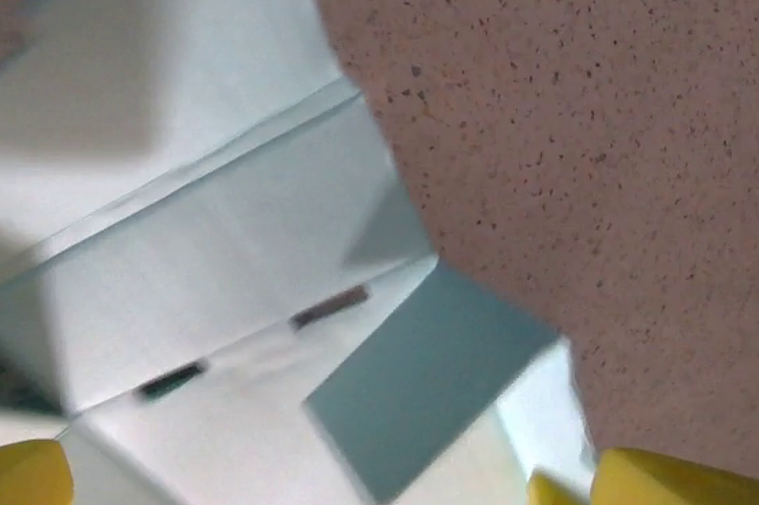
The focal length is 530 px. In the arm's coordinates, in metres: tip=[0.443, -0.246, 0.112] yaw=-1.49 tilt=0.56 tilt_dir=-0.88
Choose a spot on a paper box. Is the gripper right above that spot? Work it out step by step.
Paper box: at (168, 214)
Spot straight below the gripper: (235, 378)
Offset right in the image ≈ -0.017 m
Offset up in the image ≈ 0.043 m
Image right, in the arm's axes = (cos(yaw), sin(yaw)) = (cos(-1.49), sin(-1.49)) = (0.081, -0.997)
Image up, in the arm's axes = (-sin(yaw), cos(yaw)) = (0.997, 0.081)
Move = offset right × image right + offset up × image up = -0.017 × (0.081, -0.997) + 0.043 × (0.997, 0.081) = (0.041, 0.020) m
New position = tip + move = (0.443, -0.246) + (0.041, 0.020) = (0.484, -0.226) m
Distance to move = √(0.041² + 0.020²) = 0.046 m
Lined up (within 0.02 m)? 0.046 ≥ 0.02, so no
